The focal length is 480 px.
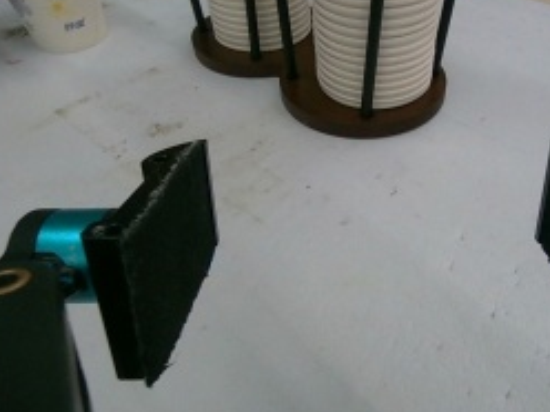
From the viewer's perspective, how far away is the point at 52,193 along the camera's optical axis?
26.8 cm

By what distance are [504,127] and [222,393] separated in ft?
0.692

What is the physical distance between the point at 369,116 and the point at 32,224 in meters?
0.208

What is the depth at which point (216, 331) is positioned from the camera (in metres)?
0.196

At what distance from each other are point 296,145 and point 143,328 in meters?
0.203

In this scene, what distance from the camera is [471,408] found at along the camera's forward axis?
16.0 centimetres

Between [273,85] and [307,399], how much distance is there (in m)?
0.215

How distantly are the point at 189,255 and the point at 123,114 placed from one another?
9.33 inches

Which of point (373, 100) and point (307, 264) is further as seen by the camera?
point (373, 100)

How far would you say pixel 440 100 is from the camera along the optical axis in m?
0.278

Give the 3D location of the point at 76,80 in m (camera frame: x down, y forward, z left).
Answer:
(-0.088, 0.354, 0.137)

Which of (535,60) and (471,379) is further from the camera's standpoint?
(535,60)

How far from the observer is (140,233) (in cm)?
8.4

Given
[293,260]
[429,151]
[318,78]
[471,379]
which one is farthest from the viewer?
[318,78]

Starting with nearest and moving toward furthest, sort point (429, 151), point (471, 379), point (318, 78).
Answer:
point (471, 379)
point (429, 151)
point (318, 78)

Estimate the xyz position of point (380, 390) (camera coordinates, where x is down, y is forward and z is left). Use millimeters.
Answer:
(66, 169, -38)

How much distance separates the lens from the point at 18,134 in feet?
1.025

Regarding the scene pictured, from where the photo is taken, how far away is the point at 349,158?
0.861 ft

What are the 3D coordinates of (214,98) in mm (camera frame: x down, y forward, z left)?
(-70, 321, 39)

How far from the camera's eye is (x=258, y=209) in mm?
242

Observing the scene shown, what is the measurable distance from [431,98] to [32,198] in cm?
22.7

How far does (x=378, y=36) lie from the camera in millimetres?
236

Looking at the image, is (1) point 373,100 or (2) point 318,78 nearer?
(1) point 373,100
